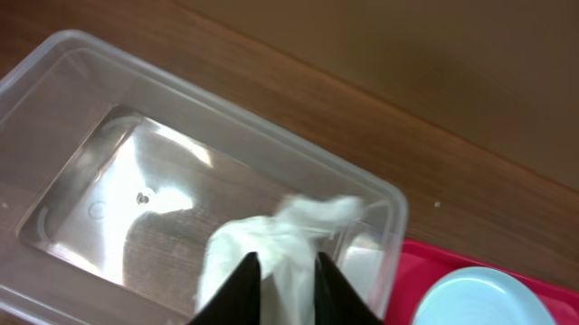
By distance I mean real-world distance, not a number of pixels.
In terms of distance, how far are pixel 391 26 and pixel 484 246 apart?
28.2cm

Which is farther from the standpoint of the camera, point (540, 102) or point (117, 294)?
point (540, 102)

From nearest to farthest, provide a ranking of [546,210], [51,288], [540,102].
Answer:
1. [51,288]
2. [540,102]
3. [546,210]

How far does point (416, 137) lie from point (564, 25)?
0.178m

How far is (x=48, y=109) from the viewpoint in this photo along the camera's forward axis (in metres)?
0.249

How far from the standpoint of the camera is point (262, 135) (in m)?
0.250

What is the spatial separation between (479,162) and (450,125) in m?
0.066

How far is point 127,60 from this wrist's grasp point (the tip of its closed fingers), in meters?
0.226

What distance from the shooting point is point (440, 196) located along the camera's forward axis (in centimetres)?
36.3

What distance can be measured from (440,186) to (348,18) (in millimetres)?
230

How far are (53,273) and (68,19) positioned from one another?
0.923 feet

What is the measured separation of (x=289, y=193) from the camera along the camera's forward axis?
1.041 feet

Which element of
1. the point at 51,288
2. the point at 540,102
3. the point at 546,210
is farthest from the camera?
the point at 546,210

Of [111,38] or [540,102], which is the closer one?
[540,102]

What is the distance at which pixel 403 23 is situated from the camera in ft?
0.910

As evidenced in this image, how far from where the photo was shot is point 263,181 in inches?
12.58

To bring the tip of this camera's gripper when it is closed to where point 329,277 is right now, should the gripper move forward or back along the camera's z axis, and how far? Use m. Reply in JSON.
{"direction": "back", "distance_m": 0.021}

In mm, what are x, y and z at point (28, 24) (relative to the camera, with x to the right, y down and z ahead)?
(-293, -156, 326)

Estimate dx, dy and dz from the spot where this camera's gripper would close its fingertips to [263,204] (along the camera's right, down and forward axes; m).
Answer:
(-0.027, 0.011, 0.221)

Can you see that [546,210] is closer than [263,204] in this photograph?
No

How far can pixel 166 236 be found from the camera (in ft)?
0.957

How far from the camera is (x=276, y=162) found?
278 millimetres

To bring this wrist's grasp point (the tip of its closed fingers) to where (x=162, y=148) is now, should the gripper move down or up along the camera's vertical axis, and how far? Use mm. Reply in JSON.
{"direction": "up", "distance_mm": 50}

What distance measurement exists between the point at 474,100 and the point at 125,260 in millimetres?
405

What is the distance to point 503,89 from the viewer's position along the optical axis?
0.302 meters

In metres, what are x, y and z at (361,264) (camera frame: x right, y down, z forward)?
(0.061, 0.087, 0.251)

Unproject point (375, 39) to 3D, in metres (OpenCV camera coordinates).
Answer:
(0.089, -0.129, 0.304)
